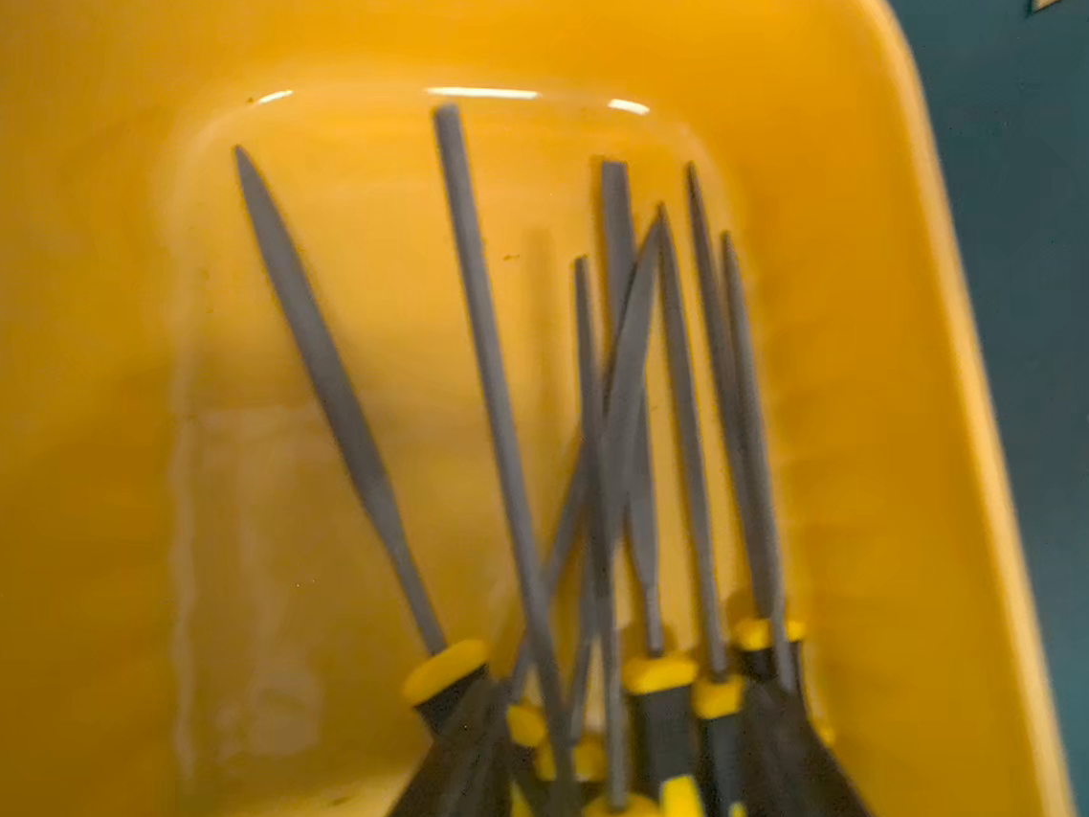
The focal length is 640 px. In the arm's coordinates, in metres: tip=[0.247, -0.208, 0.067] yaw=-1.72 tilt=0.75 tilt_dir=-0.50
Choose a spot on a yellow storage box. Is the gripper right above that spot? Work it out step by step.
Yellow storage box: pixel (20, 299)
Where the gripper would land: (563, 654)
Gap right in the image ≈ -0.094 m
Gap up in the image ≈ 0.060 m
Image right, in the arm's axes = (cos(yaw), sin(yaw)) = (cos(-1.72), sin(-1.72)) = (-0.149, -0.989)
Image up, in the arm's axes = (-sin(yaw), cos(yaw)) = (0.989, -0.149)
Move = gap right · image right + gap up · image up = -0.094 · (-0.149, -0.989) + 0.060 · (0.989, -0.149) = (0.073, 0.084) m
Goal = tip + move = (0.247, -0.208) + (0.073, 0.084) = (0.320, -0.124) m
Length of the move = √(0.073² + 0.084²) = 0.111 m
Lined up (within 0.02 m)? 0.111 ≥ 0.02, so no
